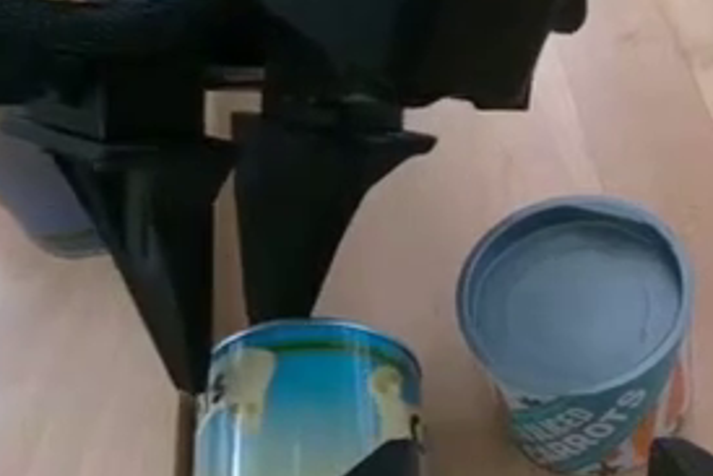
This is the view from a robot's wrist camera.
The estimated width of the can at (578, 297) is 59 millimeters.
